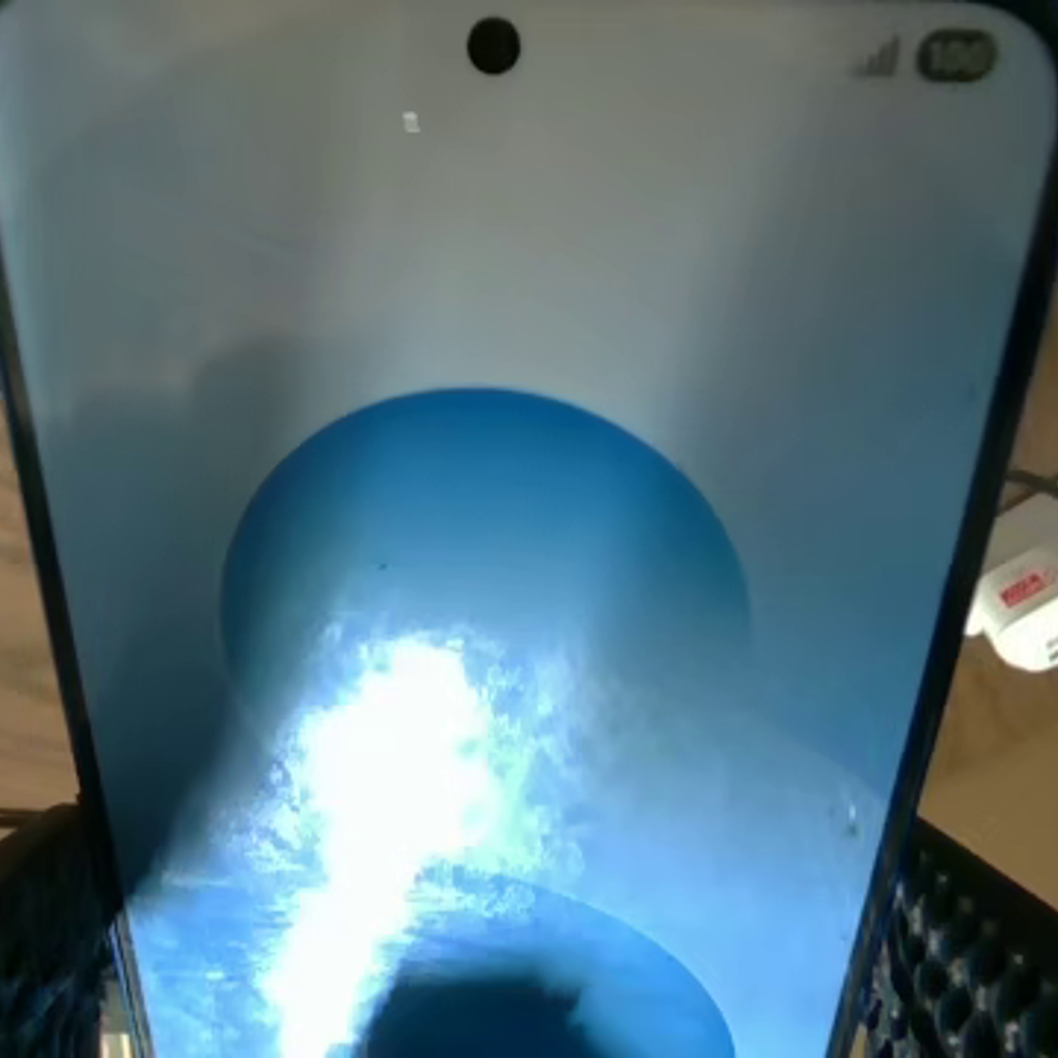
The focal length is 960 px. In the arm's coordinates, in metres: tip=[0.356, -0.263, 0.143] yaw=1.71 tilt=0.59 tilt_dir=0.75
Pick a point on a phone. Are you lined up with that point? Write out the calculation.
Phone: pixel (489, 442)
Where the gripper would land: (486, 867)
Error right in the picture ≈ 0.006 m
Error up in the picture ≈ 0.044 m
Picture right, in the arm's axes = (cos(yaw), sin(yaw)) = (cos(1.71), sin(1.71)) = (-0.139, 0.990)
Picture up, in the arm's axes = (-sin(yaw), cos(yaw)) = (-0.990, -0.139)
Move = error right × picture right + error up × picture up = 0.006 × (-0.139, 0.990) + 0.044 × (-0.990, -0.139) = (-0.044, 0.000) m
Goal = tip + move = (0.356, -0.263) + (-0.044, 0.000) = (0.312, -0.263) m
Distance to move = √((-0.044)² + 0.000²) = 0.044 m
Lined up (within 0.02 m)? 0.044 ≥ 0.02, so no
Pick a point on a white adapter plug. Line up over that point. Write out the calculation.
White adapter plug: pixel (1053, 583)
Where the gripper would land: (486, 867)
Error right in the picture ≈ 0.285 m
Error up in the picture ≈ -0.232 m (as if seen from straight overhead; perspective puts the point's pixel above the landing spot)
Picture right, in the arm's axes = (cos(yaw), sin(yaw)) = (cos(1.71), sin(1.71)) = (-0.139, 0.990)
Picture up, in the arm's axes = (-sin(yaw), cos(yaw)) = (-0.990, -0.139)
Move = error right × picture right + error up × picture up = 0.285 × (-0.139, 0.990) + (-0.232) × (-0.990, -0.139) = (0.190, 0.314) m
Goal = tip + move = (0.356, -0.263) + (0.190, 0.314) = (0.546, 0.051) m
Distance to move = √(0.190² + 0.314²) = 0.367 m
Lined up before moving (within 0.02 m)? 0.367 ≥ 0.02, so no
